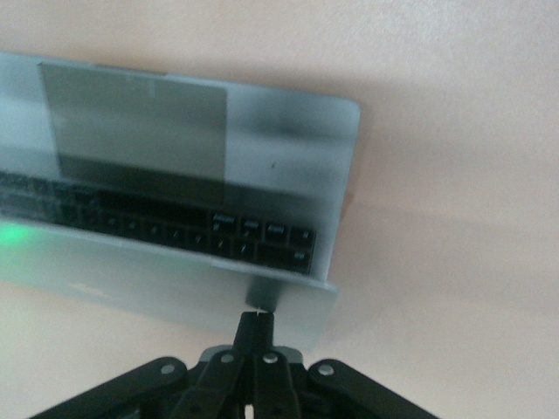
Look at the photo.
1. Give the depth of the surface at 418,360 relative to the camera.
283 mm.
2. Give me the direct distance from the surface at 418,360 to the surface at 308,238.
148 mm.
3. Of the two, the surface at 431,335 and the surface at 144,402, which one is farther back?
The surface at 431,335.
4. What's the extra depth of the surface at 195,186 beyond the surface at 516,62?
60 mm.
5. What depth does the camera see the surface at 308,238 at?
245 mm.
